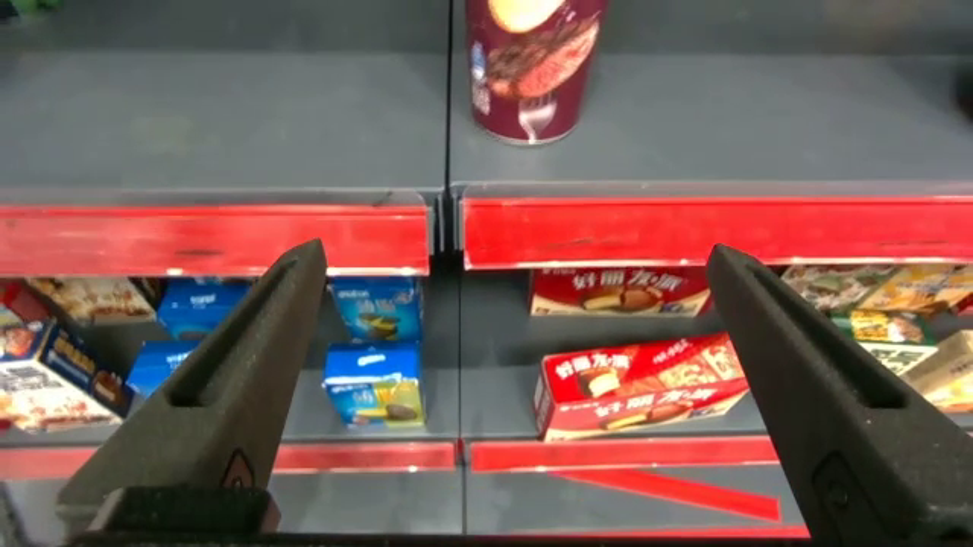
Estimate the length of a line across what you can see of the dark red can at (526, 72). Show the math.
True size ≈ 6.8 cm
Edge pixels: (470, 72), (587, 72)
Apparent size = 587 - 470 = 117 px
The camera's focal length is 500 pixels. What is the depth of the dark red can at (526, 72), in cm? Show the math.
Depth = focal length · true size / apparent size = 500 · 6.8 / 117 = 29.1 cm
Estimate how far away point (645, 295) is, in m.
0.696
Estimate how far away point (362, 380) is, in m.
0.518
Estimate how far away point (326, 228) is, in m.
0.285
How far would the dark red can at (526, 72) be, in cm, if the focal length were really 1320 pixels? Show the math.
Depth = focal length · true size / apparent size = 1320 · 6.8 / 117 = 76.7 cm
